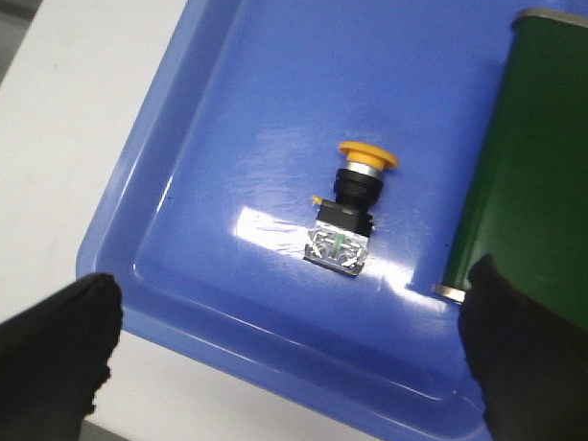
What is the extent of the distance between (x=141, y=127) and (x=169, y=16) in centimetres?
9.7

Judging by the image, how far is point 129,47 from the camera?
0.333 metres

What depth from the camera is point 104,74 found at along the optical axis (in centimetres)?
33.2

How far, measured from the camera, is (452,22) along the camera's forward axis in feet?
1.011

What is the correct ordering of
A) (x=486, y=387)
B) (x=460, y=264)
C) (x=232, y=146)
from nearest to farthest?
(x=486, y=387), (x=460, y=264), (x=232, y=146)

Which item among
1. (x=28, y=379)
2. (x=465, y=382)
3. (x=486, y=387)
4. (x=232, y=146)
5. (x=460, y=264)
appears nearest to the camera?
(x=28, y=379)

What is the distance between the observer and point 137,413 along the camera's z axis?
0.295 meters

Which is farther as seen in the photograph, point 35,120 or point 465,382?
point 35,120

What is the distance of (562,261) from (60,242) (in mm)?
293

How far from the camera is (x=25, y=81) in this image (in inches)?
13.34

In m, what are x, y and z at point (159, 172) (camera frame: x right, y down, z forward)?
(-0.088, -0.032, 0.310)

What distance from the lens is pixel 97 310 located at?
0.088 m

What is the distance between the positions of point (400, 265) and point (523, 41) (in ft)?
0.463

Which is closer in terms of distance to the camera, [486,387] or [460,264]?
[486,387]

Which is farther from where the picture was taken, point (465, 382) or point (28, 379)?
point (465, 382)

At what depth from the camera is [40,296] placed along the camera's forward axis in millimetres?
311

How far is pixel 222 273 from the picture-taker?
1.003 ft

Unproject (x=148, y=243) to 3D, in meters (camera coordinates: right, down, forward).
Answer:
(-0.096, 0.015, 0.314)

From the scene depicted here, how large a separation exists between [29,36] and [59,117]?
0.072m

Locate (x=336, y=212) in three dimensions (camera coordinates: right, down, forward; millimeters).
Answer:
(25, -5, 272)

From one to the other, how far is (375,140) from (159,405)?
21.3 centimetres

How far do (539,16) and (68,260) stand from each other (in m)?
0.311

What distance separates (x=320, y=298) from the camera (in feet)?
0.971
